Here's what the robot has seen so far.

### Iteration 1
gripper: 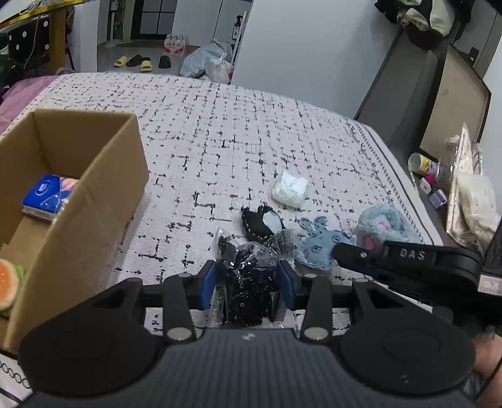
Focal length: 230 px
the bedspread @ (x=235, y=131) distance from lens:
380mm

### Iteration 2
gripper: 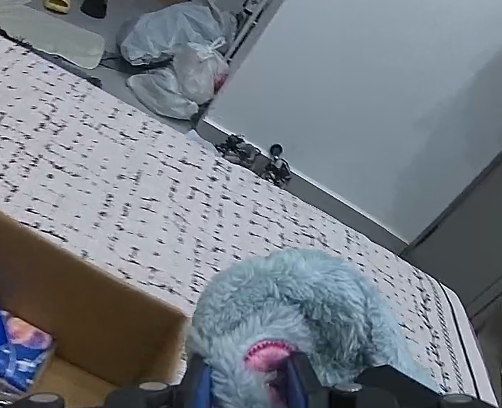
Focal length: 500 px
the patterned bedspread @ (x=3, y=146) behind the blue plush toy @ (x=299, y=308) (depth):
304mm
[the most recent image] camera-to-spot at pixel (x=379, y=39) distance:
1468mm
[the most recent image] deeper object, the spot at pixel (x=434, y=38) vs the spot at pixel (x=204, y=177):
the spot at pixel (x=434, y=38)
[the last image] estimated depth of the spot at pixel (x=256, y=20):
1705mm
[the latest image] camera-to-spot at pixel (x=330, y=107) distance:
1612mm
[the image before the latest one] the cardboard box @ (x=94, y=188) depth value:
127mm
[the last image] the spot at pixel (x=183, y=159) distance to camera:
622mm
